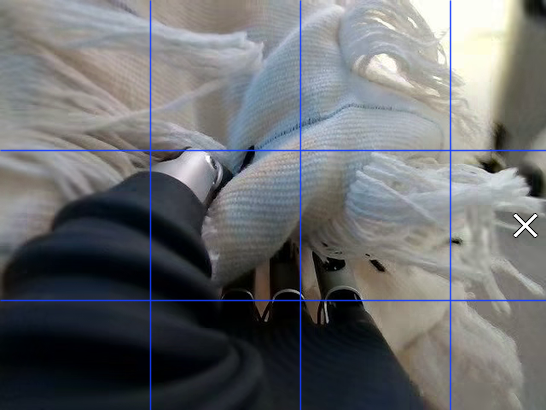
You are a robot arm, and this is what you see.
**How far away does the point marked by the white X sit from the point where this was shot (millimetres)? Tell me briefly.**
Roughly 404 millimeters.

